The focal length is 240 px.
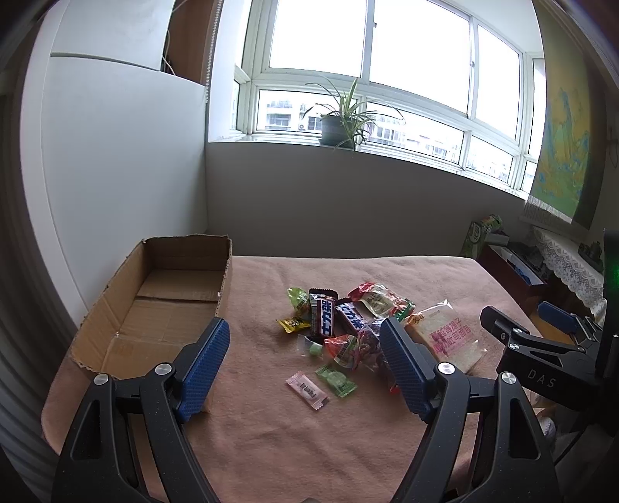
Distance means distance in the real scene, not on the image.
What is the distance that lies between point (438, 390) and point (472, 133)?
203.0 centimetres

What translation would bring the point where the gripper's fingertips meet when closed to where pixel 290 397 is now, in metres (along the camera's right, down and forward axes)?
(-0.015, 0.113, 0.091)

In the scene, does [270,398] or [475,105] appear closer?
[270,398]

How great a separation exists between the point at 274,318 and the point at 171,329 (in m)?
0.143

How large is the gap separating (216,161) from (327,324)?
0.676m

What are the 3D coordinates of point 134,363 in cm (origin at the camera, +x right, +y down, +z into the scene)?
(-20.4, 12.7, 21.1)

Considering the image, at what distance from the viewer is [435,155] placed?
1.465 m

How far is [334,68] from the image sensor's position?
115.0 cm

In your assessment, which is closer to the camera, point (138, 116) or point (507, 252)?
point (138, 116)

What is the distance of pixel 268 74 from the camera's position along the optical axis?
1.130 m

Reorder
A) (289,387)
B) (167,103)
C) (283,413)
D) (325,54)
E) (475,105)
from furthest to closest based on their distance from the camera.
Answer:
(475,105)
(325,54)
(167,103)
(289,387)
(283,413)

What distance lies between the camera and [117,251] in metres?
0.328

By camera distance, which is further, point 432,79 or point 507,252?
point 432,79

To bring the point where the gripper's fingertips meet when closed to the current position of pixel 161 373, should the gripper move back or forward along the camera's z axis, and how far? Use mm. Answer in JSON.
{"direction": "back", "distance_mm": 62}

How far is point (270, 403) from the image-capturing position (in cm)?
21.2

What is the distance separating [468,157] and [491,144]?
319mm

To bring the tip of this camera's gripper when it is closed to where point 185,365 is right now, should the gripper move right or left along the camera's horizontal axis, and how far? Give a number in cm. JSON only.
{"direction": "left", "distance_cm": 4.5}

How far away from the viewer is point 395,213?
85.1cm

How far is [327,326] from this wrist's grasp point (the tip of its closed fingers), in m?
0.172

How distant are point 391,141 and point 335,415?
5.419 feet

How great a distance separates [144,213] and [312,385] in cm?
44.8

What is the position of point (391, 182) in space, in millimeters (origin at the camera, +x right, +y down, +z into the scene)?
(312, -270, 790)

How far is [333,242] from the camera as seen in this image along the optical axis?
0.897m

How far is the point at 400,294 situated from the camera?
0.382 meters

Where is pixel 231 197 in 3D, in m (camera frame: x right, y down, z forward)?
(-0.254, -0.207, 0.791)

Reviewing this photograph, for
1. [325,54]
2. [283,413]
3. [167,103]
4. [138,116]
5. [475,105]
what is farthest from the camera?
[475,105]

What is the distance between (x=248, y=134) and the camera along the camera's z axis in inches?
51.54
